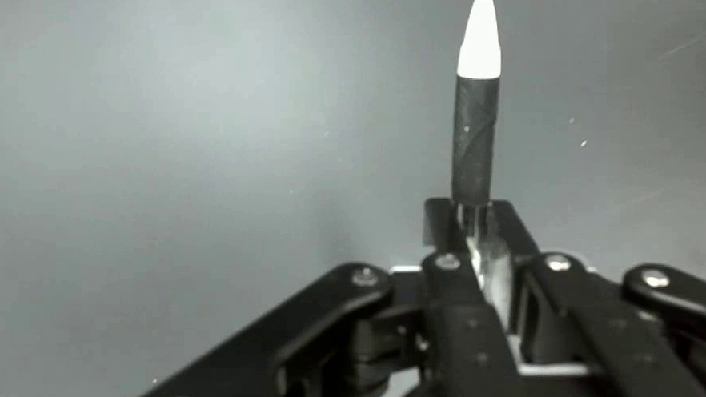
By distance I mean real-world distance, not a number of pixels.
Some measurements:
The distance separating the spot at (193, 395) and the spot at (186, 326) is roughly 202 mm.
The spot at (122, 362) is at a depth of 278 mm.
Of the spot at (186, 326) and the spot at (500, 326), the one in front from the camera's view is the spot at (500, 326).
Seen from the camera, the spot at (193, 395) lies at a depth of 89 mm.
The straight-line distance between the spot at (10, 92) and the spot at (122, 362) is 140 mm.
